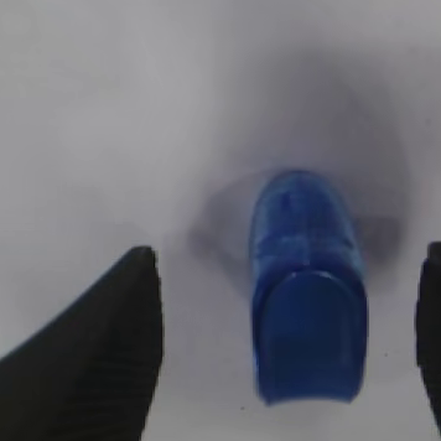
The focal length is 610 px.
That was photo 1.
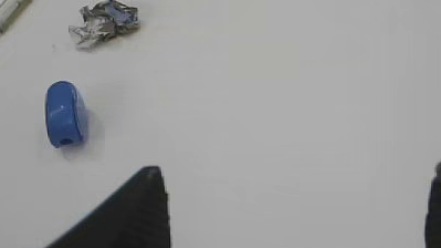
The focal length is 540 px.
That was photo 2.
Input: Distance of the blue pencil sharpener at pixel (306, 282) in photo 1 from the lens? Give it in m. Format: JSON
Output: {"value_m": 0.096}
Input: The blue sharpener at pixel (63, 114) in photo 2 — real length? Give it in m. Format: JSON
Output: {"value_m": 0.043}
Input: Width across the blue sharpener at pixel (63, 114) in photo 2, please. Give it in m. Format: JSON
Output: {"value_m": 0.028}
